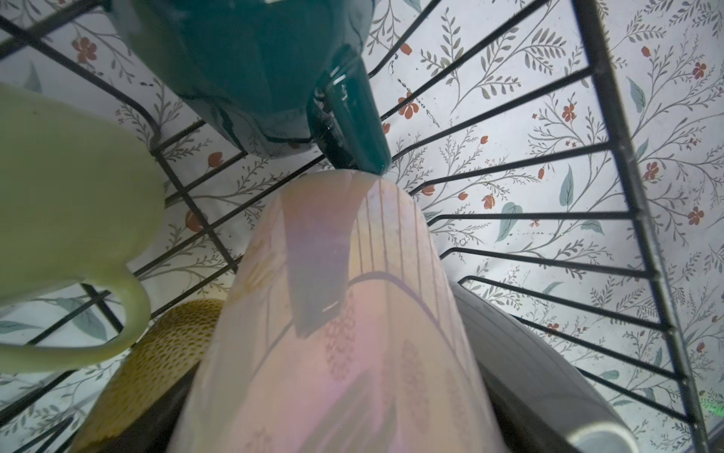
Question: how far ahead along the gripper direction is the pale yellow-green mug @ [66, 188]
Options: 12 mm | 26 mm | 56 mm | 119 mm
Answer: 26 mm

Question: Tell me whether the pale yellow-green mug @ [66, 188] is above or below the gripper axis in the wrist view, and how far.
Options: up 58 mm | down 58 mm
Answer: up 58 mm

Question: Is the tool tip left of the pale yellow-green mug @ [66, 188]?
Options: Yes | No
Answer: No

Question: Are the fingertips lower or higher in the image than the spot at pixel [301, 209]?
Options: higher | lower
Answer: lower

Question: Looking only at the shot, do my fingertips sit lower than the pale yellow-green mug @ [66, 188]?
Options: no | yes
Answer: yes

